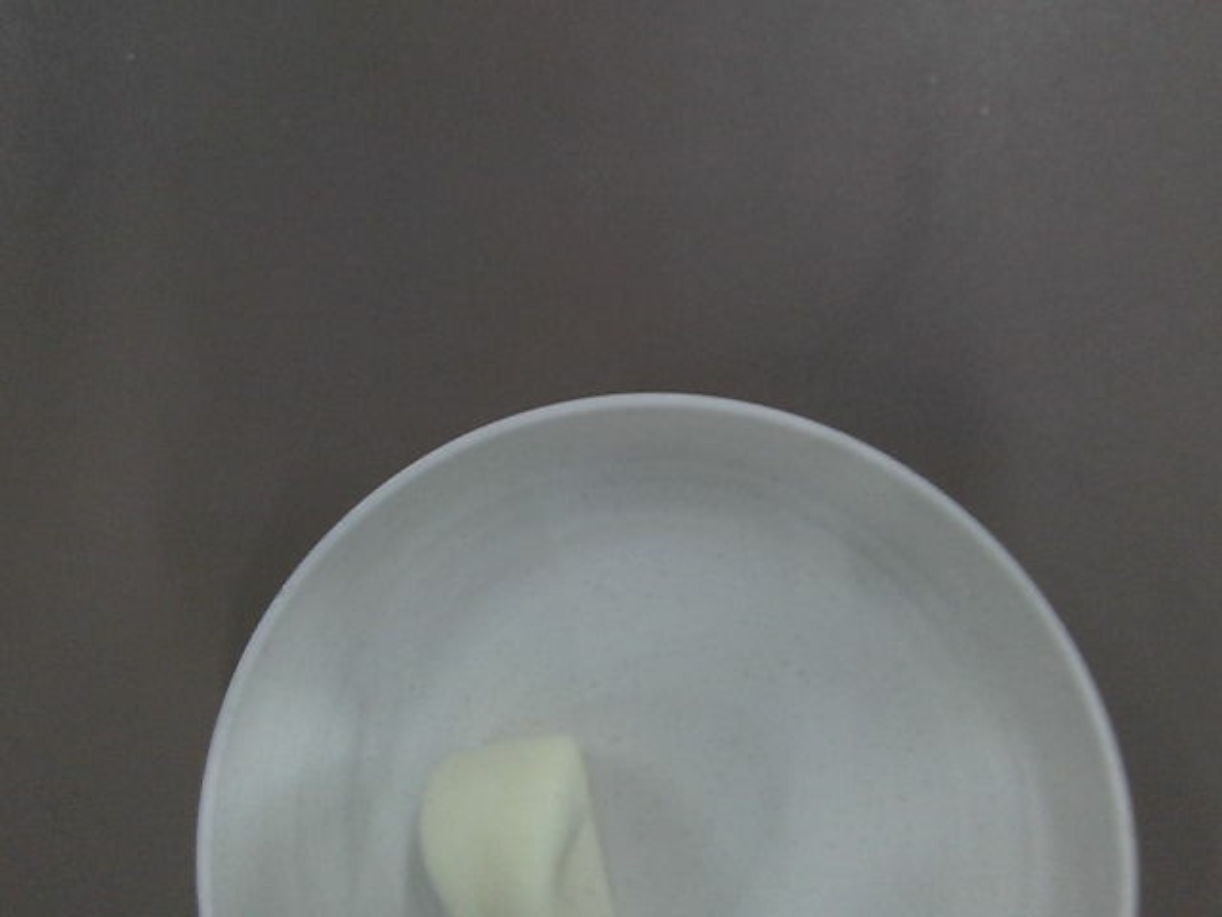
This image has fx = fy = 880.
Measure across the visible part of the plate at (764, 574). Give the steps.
Real size: about 17.5 cm
Edges: (243, 656), (1079, 656)
Size in the image = 1079 - 243 = 836 px
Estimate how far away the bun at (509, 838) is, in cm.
20.4
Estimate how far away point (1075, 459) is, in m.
0.206
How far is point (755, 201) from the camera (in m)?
0.218
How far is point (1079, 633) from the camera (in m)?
0.204
